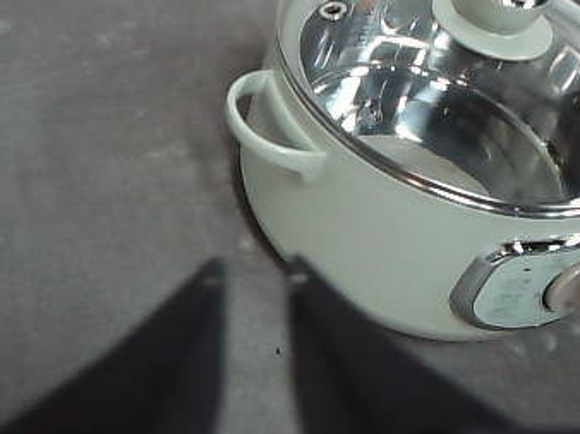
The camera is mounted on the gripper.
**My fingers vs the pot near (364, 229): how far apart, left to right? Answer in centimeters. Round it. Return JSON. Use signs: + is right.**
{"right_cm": 6}

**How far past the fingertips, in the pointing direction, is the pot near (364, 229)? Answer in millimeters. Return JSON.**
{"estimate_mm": 252}

